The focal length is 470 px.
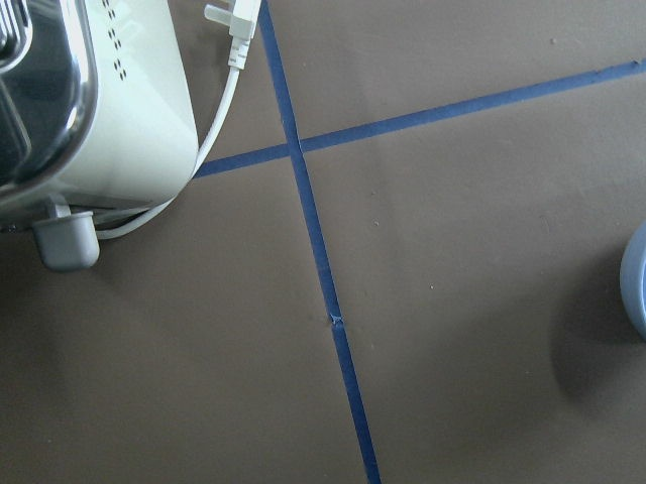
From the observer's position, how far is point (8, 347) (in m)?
0.355

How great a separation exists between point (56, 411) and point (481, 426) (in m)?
0.326

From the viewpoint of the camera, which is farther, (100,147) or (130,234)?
(130,234)

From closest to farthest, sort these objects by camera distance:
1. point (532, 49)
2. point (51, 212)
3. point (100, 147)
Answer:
point (100, 147), point (51, 212), point (532, 49)

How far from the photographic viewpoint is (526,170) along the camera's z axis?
35.5cm

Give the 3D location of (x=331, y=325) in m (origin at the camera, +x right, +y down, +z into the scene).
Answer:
(0.006, 0.061, 0.357)

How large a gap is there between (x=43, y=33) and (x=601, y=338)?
39.6 cm

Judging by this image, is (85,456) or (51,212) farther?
(85,456)

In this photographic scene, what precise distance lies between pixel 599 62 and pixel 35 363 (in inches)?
19.04

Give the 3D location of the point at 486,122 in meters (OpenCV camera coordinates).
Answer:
(0.122, -0.092, 0.353)

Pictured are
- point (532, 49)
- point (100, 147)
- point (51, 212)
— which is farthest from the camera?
point (532, 49)

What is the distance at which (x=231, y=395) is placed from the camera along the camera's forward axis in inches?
14.10

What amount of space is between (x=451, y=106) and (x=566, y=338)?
19.8 cm

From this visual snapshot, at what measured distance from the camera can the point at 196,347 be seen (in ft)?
1.170

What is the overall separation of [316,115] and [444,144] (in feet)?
0.324

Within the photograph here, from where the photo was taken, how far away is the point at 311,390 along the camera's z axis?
0.359 metres

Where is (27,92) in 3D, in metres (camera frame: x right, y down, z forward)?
(-0.107, -0.055, 0.169)

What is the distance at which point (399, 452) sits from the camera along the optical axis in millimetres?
361

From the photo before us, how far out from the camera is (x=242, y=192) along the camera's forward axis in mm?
353

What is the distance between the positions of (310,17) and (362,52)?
0.153 ft

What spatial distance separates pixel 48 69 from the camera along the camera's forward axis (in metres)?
0.169

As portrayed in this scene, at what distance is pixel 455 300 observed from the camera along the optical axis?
358 mm

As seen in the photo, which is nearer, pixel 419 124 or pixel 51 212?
pixel 51 212
